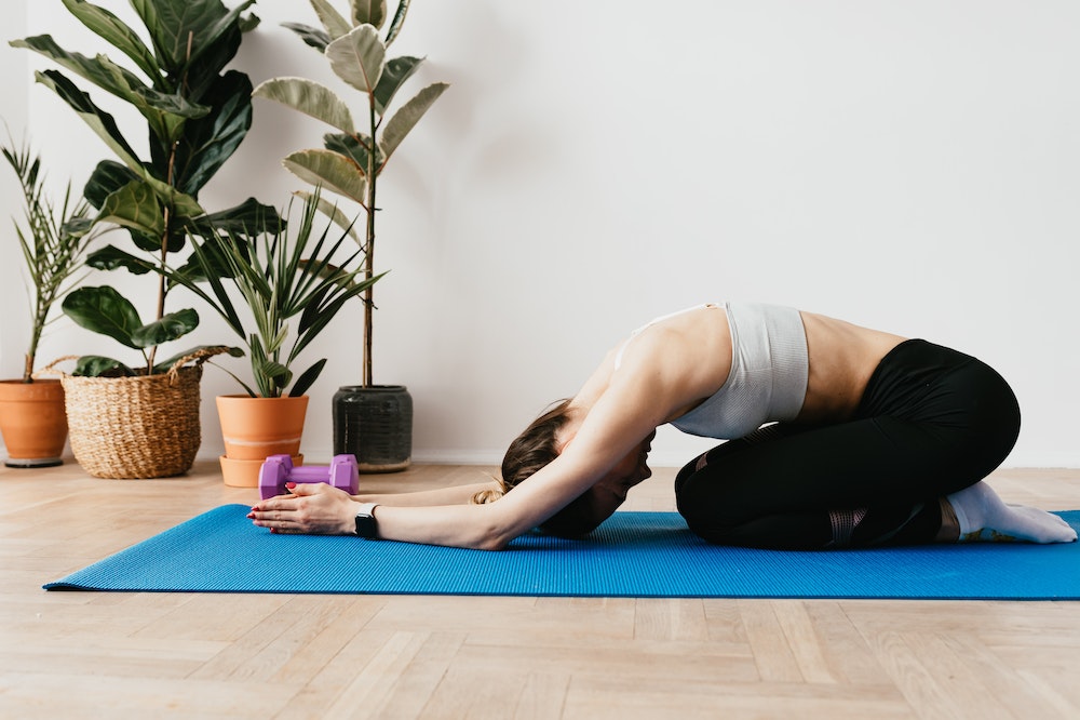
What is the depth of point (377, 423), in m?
3.309
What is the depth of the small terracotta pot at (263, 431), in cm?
304.7
